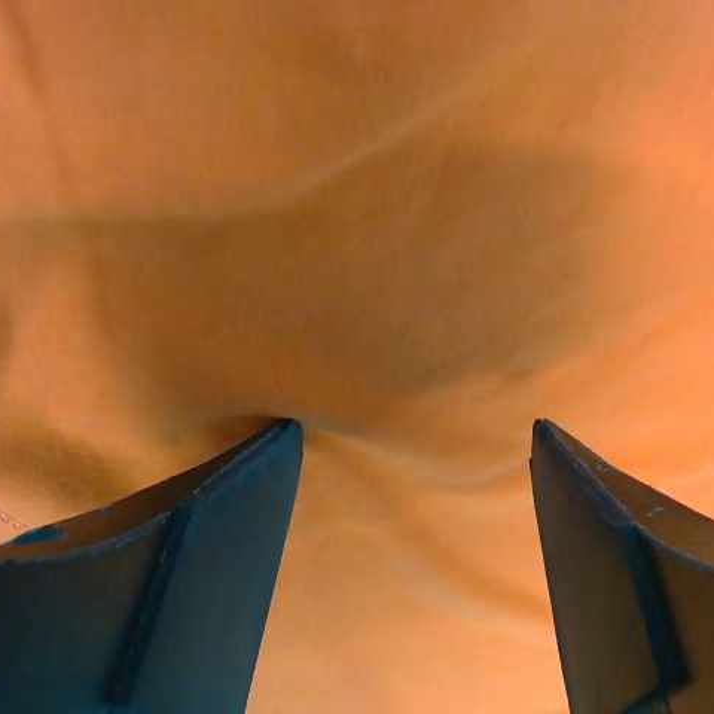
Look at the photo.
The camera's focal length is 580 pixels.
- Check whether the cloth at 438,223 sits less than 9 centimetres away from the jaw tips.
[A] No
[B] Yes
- [B] Yes
